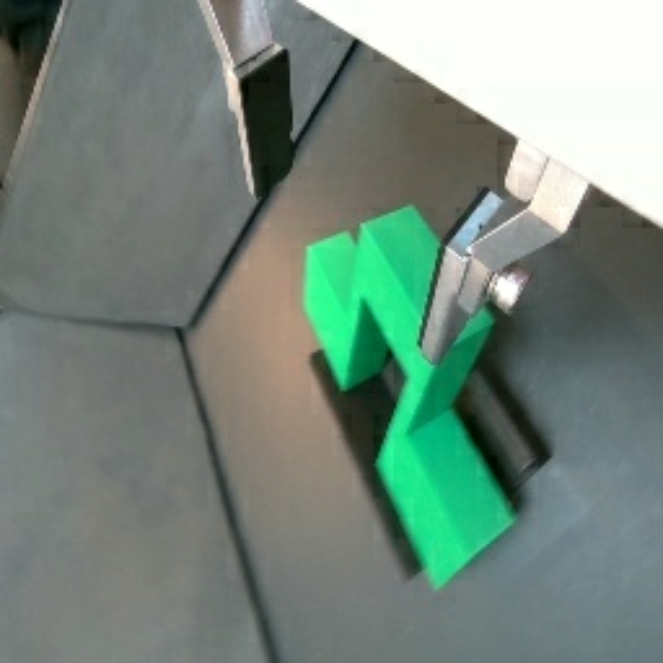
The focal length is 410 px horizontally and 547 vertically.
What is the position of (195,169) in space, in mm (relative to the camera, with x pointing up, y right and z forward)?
(111, -118, 370)

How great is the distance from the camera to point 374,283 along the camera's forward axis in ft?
0.637

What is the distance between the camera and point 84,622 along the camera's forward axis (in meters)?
0.311

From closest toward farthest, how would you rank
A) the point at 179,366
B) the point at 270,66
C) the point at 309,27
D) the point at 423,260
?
the point at 270,66 → the point at 423,260 → the point at 309,27 → the point at 179,366

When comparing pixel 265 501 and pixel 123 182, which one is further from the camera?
pixel 123 182

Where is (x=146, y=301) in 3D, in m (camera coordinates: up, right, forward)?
(0.023, -0.184, 0.417)

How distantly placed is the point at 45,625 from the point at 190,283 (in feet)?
0.792

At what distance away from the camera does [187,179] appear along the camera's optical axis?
0.374 m

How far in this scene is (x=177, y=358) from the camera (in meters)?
0.422

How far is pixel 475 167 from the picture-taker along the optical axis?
25.7cm

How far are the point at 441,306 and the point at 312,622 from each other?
0.245 metres

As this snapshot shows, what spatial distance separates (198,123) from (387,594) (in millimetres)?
323

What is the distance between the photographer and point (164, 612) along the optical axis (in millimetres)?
317

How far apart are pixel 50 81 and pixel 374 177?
0.302 m

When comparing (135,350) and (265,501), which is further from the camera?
(135,350)

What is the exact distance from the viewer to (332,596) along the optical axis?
28.6 cm

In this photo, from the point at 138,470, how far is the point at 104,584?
0.073 m

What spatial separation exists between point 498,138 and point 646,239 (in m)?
0.091

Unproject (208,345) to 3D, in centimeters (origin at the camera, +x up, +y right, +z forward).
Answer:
(-1.1, -11.7, 40.9)

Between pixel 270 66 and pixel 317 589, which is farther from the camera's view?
pixel 317 589

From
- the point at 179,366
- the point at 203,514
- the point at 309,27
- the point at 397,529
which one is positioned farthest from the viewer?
the point at 179,366

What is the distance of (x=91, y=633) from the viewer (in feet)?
1.010

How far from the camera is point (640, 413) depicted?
0.192m
